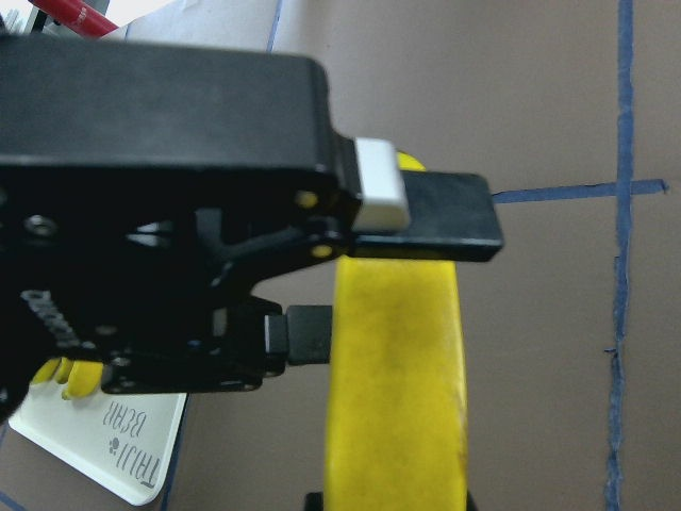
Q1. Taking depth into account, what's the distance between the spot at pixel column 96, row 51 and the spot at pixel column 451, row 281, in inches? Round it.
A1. 4

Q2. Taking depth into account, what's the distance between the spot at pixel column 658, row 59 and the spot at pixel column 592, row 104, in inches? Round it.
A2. 2

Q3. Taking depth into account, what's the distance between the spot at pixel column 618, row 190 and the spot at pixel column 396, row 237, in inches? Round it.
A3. 12

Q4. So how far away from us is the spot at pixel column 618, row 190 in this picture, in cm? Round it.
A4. 34

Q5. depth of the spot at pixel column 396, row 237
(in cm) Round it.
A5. 11

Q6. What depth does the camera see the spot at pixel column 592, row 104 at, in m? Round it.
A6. 0.37

